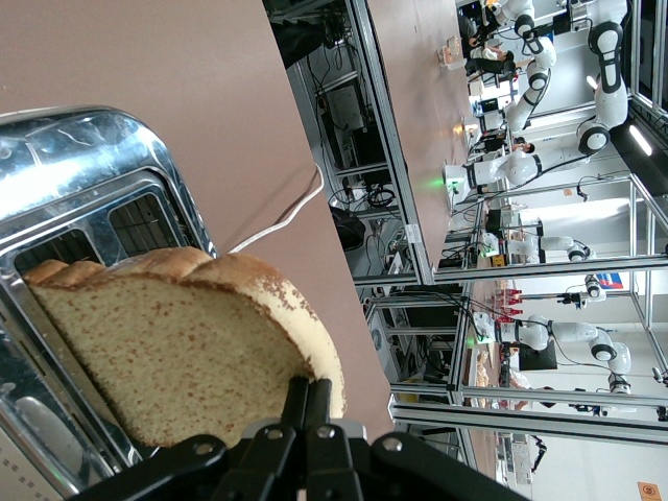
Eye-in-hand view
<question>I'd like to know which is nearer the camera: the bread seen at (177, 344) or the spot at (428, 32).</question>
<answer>the bread seen at (177, 344)</answer>
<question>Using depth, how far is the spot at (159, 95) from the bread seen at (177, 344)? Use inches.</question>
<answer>16.3 inches</answer>
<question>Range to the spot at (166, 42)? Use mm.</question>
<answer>499 millimeters</answer>
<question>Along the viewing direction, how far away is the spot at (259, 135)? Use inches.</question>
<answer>25.9 inches</answer>
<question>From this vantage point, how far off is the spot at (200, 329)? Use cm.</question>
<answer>15.9 centimeters</answer>
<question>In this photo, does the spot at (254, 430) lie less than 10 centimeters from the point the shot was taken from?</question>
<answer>nope</answer>
